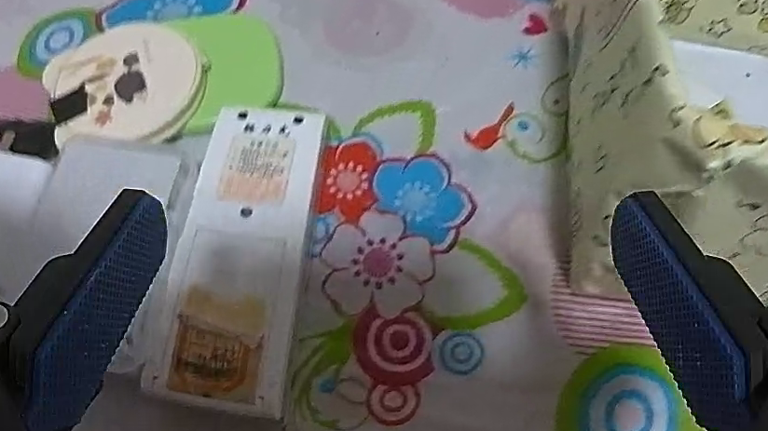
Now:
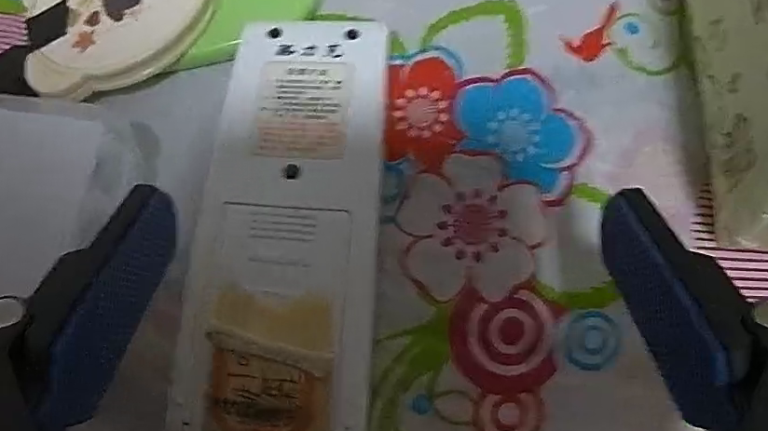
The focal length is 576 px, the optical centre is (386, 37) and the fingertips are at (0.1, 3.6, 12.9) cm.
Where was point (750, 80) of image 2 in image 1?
[585, 164]
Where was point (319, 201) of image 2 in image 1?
[264, 233]
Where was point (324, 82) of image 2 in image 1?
[275, 152]
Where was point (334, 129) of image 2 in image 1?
[279, 186]
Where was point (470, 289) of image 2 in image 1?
[371, 308]
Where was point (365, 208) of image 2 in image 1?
[297, 240]
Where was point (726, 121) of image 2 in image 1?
[574, 194]
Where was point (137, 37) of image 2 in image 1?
[144, 116]
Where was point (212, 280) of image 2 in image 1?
[185, 280]
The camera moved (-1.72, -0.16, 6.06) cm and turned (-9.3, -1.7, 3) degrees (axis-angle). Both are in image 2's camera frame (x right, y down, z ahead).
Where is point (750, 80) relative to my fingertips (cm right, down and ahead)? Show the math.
Same point in image 1: (585, 164)
Lens distortion: too large to triangulate
Depth ≈ 12.2 cm
Right of the camera ≈ 9.0 cm
Down from the camera ≈ 1.1 cm
Offset = (right, down, depth) − fingertips = (9.0, 1.1, 12.2) − (0.1, 3.6, 12.9) = (8.9, -2.5, -0.7) cm
Between the fingers? no
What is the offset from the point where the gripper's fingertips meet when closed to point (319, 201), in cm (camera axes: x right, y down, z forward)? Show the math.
Same point in image 1: (264, 233)
Lens distortion: too large to triangulate
Depth ≈ 13.2 cm
Right of the camera ≈ -1.6 cm
Down from the camera ≈ 3.9 cm
Offset = (right, down, depth) − fingertips = (-1.6, 3.9, 13.2) − (0.1, 3.6, 12.9) = (-1.7, 0.3, 0.3) cm
Between the fingers? yes
